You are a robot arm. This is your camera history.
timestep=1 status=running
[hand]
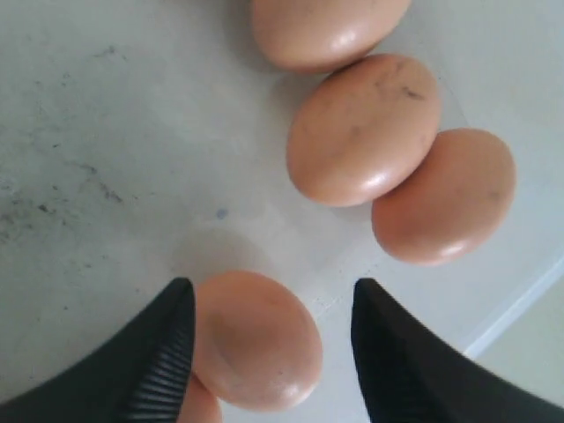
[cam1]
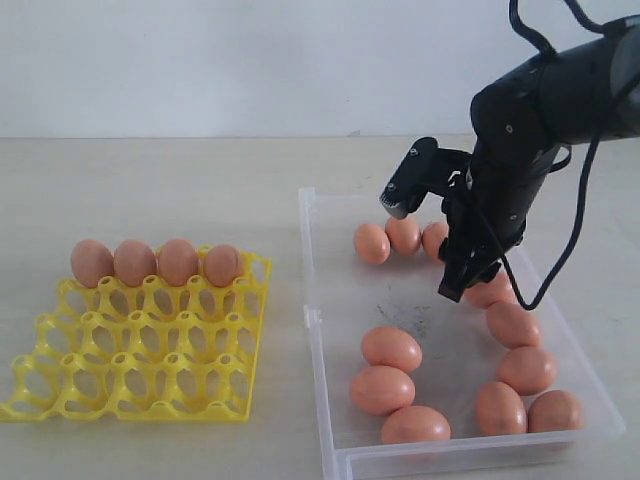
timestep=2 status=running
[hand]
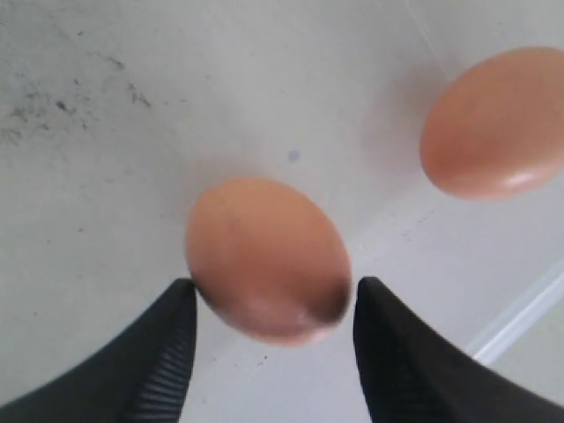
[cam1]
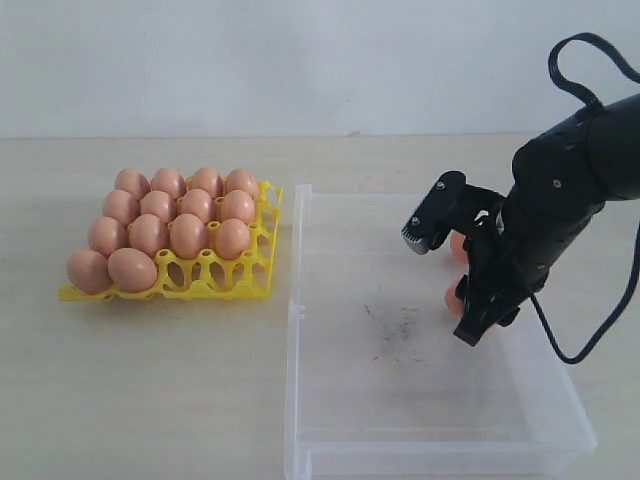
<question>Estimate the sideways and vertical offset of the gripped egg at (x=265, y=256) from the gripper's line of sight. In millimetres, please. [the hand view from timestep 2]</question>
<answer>Correction is 3 millimetres left and 21 millimetres up.</answer>
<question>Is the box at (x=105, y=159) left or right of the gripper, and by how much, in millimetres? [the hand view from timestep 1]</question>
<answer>60 millimetres left, more or less.</answer>
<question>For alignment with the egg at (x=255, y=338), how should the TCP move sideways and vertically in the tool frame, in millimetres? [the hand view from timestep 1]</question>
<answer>Move 7 millimetres left and 16 millimetres down to align with the egg at (x=255, y=338).</answer>
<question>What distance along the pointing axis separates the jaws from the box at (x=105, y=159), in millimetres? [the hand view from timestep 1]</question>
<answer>46 millimetres forward.</answer>
